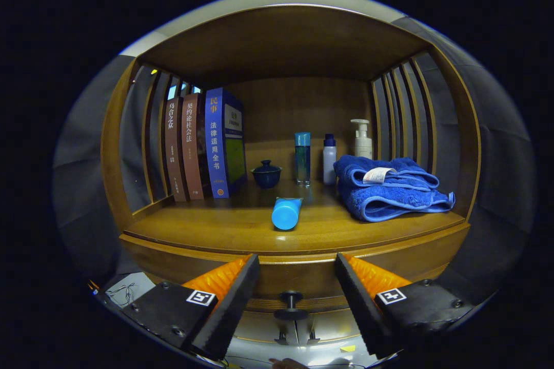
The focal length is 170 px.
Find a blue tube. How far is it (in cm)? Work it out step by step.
Pixel: (287, 212)
Opposite edges: (272, 210), (298, 215)
Apparent span = sqrt((298 - 272)^2 + (215 - 210)^2) = 26 px
True span ≈ 3.0 cm
Depth = focal length * true span / apparent span = 170 * 3.0 / 26 = 19.6 cm
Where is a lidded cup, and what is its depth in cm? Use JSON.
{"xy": [265, 174], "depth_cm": 36.7}
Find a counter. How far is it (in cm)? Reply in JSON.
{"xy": [222, 227], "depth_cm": 19.6}
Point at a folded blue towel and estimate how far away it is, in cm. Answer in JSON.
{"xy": [391, 190], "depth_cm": 19.3}
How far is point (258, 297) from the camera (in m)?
0.141
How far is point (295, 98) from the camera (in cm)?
41.4
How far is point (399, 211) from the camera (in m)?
0.196
